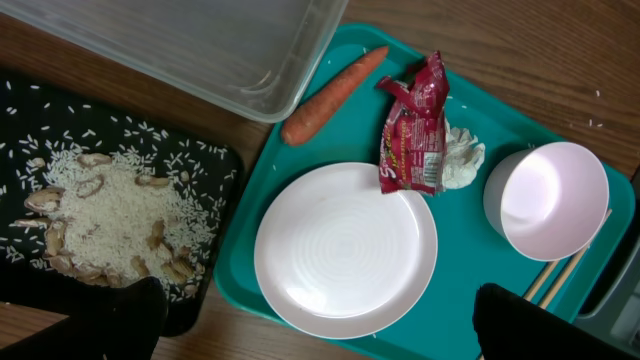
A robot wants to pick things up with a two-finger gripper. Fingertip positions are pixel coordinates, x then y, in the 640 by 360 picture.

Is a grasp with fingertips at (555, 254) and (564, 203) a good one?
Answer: No

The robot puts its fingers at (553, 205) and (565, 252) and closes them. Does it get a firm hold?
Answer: No

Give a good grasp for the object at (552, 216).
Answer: [[490, 142], [522, 177]]

